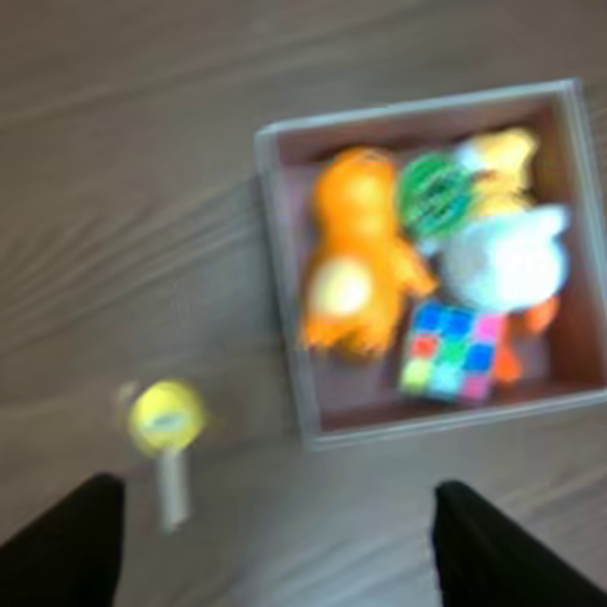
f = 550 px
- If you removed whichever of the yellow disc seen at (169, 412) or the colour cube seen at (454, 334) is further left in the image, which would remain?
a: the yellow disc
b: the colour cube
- b: the colour cube
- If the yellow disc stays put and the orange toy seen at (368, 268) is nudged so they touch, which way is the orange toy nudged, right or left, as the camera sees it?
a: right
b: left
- b: left
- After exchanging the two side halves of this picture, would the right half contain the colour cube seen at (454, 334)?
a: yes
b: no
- b: no
